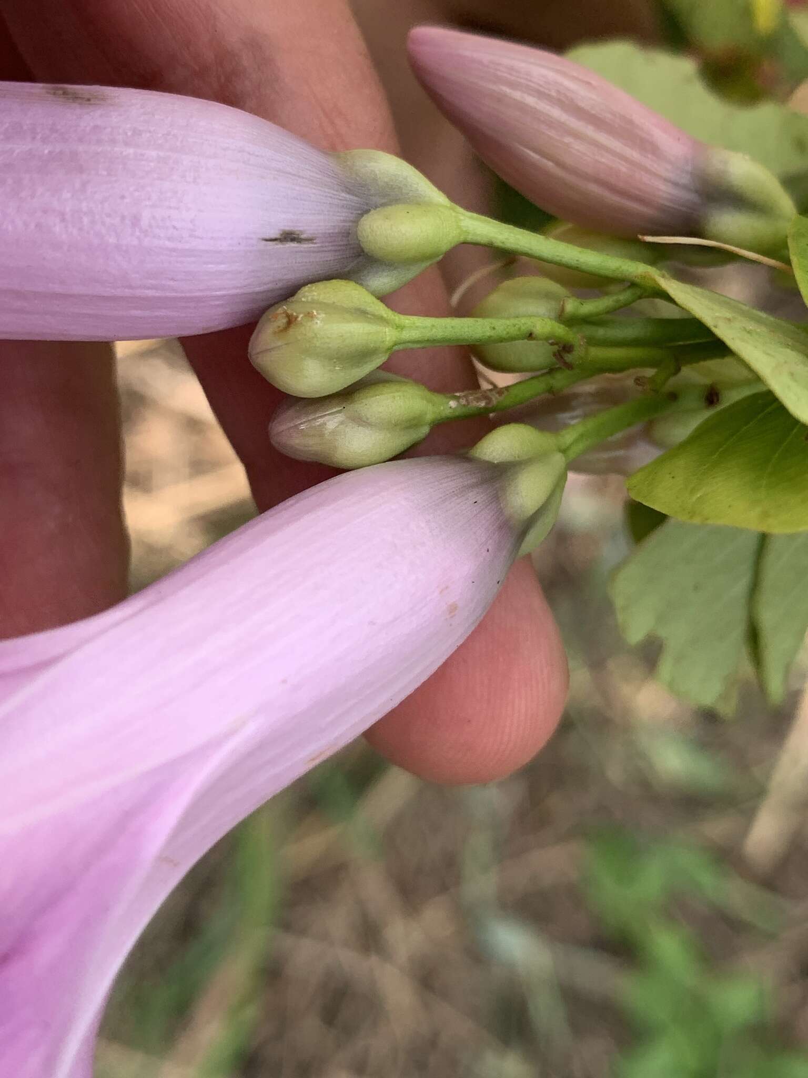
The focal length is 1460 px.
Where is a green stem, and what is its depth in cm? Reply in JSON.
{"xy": [572, 377], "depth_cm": 12.3}
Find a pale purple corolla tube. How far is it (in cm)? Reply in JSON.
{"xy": [563, 133], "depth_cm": 12.1}
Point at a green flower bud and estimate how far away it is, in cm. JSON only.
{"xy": [355, 422], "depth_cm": 11.5}
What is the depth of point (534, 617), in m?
0.157
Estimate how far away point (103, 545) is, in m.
0.176
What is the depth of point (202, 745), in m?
0.104
